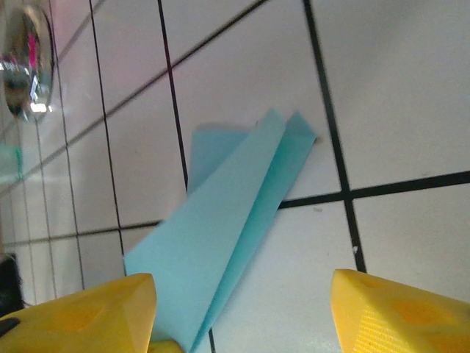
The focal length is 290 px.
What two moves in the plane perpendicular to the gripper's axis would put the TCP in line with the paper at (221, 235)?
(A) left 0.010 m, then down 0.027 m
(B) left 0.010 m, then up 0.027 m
A
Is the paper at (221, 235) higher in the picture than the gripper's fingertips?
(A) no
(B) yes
B
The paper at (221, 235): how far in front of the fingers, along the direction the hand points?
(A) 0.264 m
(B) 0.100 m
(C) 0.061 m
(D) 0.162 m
C
